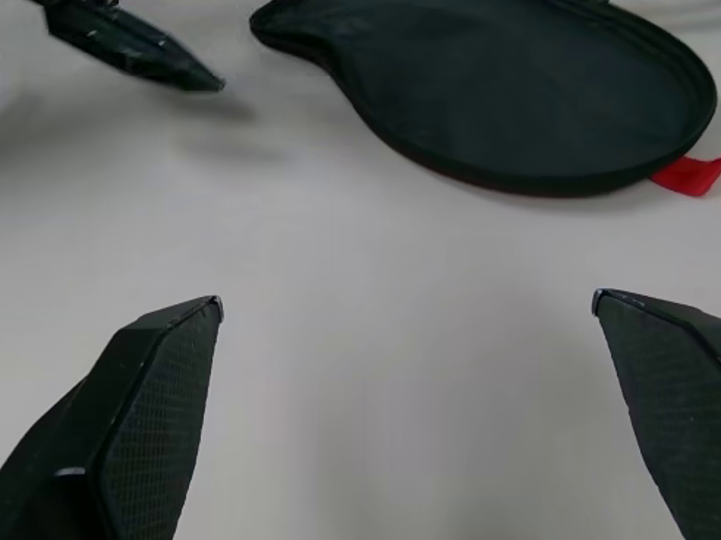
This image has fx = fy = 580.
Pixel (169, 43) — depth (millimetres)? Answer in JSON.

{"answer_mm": 258}

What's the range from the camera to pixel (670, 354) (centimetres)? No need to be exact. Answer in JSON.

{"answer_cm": 8}

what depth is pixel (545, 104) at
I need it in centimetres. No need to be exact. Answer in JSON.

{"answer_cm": 28}

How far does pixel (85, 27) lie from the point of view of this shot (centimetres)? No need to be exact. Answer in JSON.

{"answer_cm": 25}

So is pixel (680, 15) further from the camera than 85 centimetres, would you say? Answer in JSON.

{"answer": false}

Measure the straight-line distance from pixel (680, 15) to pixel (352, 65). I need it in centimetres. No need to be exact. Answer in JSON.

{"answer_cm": 20}

